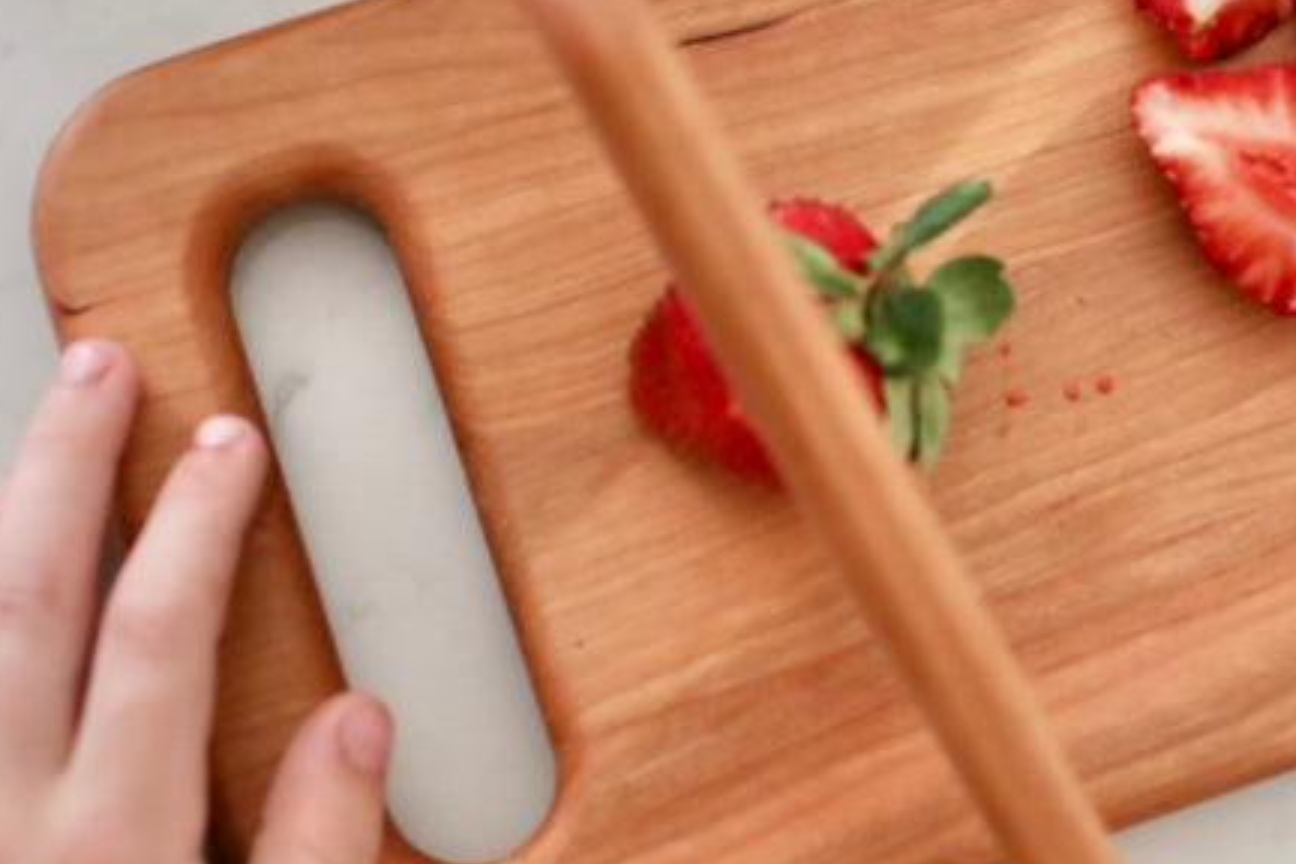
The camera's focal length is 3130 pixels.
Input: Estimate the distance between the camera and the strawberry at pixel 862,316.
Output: roughly 465 millimeters
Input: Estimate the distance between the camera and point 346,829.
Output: roughly 481 millimeters
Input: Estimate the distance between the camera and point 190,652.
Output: roughly 480 millimeters
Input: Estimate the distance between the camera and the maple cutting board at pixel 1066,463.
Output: roughly 500 millimeters
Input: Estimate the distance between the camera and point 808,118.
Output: roughly 506 millimeters
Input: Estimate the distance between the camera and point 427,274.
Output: roughly 501 millimeters
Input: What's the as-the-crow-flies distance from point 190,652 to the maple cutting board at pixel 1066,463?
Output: roughly 140 millimeters
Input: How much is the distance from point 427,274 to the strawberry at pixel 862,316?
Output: roughly 77 millimeters
